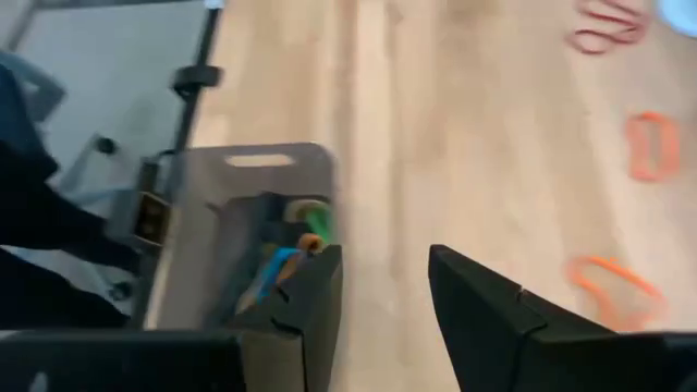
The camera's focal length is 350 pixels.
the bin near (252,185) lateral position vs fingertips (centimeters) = left by 10
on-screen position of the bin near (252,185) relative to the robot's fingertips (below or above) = above
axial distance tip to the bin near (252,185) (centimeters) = 22
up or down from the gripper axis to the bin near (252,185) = down
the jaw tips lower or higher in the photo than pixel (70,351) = higher
